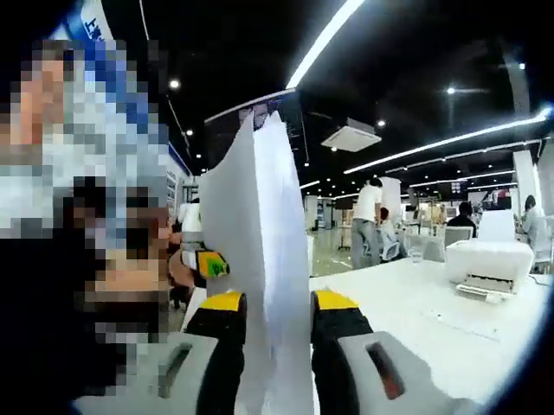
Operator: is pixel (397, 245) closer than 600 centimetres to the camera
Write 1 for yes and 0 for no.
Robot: 1
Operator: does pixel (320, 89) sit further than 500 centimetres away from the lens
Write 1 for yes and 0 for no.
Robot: 0
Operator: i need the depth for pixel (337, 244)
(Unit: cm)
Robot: 500
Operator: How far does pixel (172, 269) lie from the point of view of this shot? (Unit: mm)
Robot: 280
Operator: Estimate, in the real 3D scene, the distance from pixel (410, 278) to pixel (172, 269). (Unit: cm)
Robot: 81
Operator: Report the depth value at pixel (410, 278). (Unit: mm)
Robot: 566
